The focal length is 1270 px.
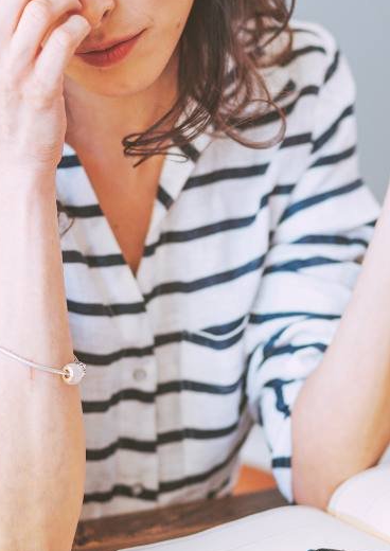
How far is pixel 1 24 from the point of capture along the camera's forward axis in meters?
1.13

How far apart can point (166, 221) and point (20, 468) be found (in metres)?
0.43

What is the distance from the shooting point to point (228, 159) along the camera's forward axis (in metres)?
1.48

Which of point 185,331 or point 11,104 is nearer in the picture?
point 11,104

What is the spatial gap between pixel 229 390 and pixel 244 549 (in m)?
0.43

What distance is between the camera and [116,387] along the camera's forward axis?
4.71 feet

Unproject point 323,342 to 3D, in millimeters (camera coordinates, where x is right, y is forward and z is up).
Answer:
(145, 1427, -76)

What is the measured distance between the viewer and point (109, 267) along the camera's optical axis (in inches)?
54.4

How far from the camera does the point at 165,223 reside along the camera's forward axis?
145 centimetres

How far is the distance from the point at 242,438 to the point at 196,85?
443mm

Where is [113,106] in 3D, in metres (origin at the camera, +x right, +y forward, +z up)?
(-0.09, 1.43, 0.19)

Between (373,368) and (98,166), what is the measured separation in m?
0.39

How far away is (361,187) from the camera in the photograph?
1.55 metres

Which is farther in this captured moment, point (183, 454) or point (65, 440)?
point (183, 454)

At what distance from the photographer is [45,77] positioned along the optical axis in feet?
3.69

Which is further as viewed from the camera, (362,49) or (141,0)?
(362,49)

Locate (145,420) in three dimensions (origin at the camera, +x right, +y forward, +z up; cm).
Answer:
(-6, 146, -16)

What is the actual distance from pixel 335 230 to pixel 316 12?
4.59ft

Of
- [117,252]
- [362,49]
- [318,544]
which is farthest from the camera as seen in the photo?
[362,49]

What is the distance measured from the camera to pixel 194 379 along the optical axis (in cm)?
147

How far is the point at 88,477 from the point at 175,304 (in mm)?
219

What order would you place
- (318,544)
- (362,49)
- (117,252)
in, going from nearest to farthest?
1. (318,544)
2. (117,252)
3. (362,49)

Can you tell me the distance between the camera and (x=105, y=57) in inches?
49.9
